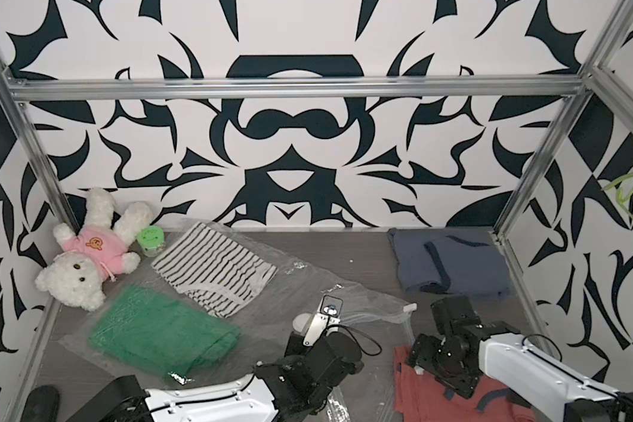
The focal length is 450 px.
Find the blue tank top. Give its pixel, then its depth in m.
(435, 259), 1.147 m
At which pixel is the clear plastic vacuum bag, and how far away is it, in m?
(216, 305), 1.052 m
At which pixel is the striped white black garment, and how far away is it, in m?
(225, 276), 1.116 m
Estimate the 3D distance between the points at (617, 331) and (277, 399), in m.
0.714
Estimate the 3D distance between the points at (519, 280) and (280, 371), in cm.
84.2
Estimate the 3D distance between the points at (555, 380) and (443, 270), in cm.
62.8
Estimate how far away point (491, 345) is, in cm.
62.6
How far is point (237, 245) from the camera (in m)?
1.166
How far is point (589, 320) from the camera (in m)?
0.936
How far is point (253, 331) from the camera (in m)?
1.018
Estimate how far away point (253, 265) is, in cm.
113.3
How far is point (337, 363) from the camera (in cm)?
62.0
